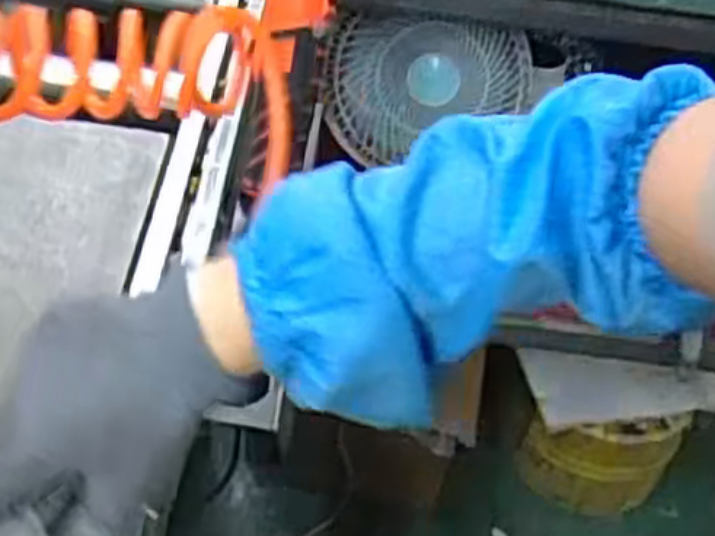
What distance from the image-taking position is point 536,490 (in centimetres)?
136.9

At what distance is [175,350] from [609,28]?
59.1 cm

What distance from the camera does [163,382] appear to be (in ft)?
1.394

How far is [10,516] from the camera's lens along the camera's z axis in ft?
1.441

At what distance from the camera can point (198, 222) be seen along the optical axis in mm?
652

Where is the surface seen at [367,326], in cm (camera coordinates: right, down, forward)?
(0.4, 2.2, 41.2)

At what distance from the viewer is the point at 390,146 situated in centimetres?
104.6

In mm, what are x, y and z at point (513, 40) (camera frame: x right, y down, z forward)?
(154, -226, 999)

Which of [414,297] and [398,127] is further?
[398,127]

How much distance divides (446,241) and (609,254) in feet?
0.214

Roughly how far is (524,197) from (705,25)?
0.562 meters

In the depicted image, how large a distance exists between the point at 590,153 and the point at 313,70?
0.647m

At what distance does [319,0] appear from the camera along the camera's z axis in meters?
0.642

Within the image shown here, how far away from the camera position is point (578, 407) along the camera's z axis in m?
1.272

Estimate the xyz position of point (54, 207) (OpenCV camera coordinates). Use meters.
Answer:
(-0.191, -0.039, 0.637)

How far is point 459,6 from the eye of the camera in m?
0.870

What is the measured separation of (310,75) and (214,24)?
0.455 m

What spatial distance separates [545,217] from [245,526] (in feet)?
3.342

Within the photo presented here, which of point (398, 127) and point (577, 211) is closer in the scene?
point (577, 211)

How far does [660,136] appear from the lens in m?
0.393
